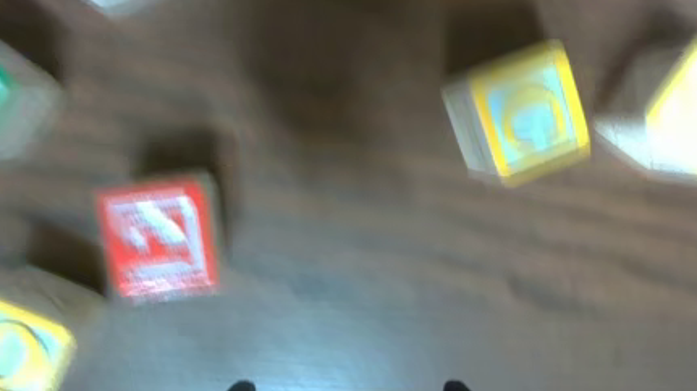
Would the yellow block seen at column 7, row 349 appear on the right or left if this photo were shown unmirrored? left
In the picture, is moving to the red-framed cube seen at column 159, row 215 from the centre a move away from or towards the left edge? towards
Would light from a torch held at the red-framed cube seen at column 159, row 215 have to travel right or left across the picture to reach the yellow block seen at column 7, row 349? left
